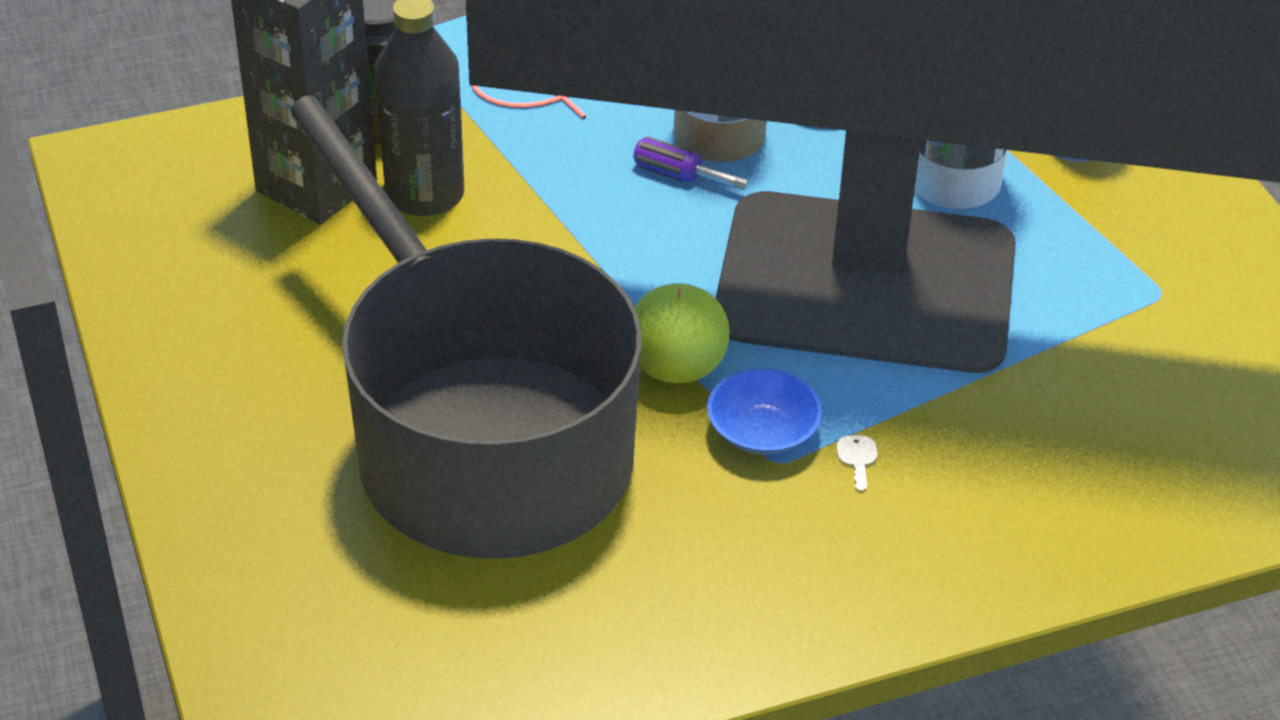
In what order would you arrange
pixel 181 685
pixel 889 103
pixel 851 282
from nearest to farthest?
pixel 181 685 < pixel 889 103 < pixel 851 282

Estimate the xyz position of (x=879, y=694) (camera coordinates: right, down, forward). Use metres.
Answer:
(0.156, 0.218, 1.492)

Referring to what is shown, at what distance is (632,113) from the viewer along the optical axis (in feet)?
6.222

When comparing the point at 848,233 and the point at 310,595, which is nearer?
the point at 310,595

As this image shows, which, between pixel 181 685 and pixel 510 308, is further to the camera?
pixel 510 308

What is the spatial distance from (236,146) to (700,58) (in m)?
0.438

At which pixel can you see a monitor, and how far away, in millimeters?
[893,99], 1622 millimeters

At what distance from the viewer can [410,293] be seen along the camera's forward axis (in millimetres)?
1608

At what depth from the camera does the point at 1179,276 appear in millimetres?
1765

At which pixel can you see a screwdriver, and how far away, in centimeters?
[678,163], 181.9 centimeters

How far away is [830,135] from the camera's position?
6.169 ft

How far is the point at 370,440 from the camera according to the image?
4.992 feet

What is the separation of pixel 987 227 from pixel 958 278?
6.6 centimetres

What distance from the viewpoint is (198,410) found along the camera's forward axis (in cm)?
164.2

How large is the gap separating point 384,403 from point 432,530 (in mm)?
142

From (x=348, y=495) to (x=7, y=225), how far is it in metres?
0.553

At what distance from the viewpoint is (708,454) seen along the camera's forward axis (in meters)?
1.620

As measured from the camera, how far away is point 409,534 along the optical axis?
1.556 metres

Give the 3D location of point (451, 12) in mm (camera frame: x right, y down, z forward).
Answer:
(-267, -492, 3242)
